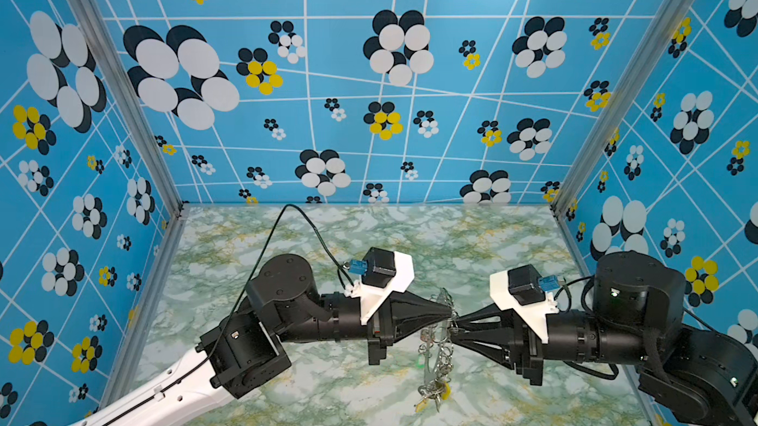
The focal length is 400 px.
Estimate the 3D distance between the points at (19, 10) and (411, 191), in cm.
96.0
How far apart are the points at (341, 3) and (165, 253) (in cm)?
80.3
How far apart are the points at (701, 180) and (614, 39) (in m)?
0.355
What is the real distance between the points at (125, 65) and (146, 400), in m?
0.813
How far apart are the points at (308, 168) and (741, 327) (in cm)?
98.9
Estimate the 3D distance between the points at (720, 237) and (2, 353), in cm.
127.4
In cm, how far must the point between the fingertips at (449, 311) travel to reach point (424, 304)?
3.6
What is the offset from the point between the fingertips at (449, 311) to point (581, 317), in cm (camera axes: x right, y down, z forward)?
13.6, 0.1, -3.5
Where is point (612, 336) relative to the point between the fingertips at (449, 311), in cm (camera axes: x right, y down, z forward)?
15.8, 1.7, -5.4
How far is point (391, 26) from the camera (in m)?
0.874
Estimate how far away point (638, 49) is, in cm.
88.9
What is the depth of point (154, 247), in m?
1.157
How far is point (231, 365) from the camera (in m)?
0.435
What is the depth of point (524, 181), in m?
1.188
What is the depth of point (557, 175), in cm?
119.1
